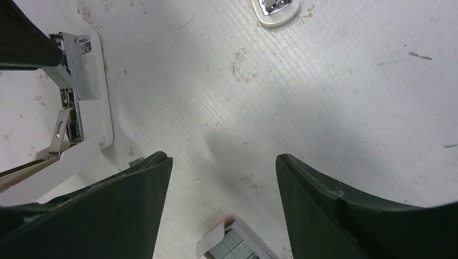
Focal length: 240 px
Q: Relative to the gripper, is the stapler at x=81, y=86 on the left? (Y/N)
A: Y.
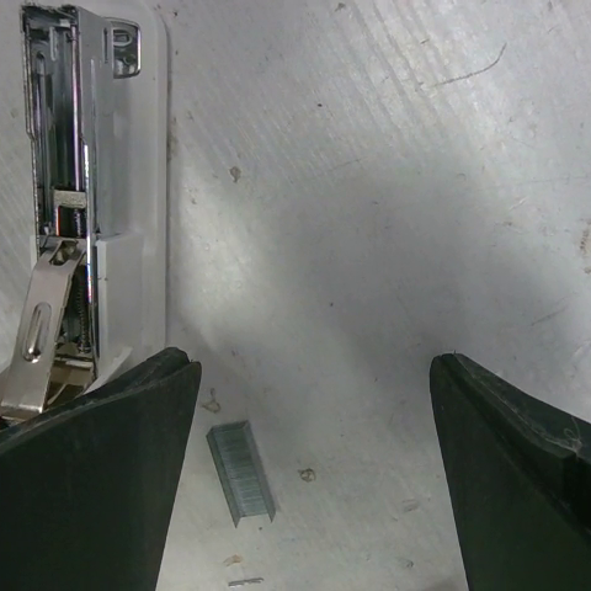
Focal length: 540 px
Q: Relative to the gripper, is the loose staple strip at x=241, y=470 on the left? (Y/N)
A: Y.
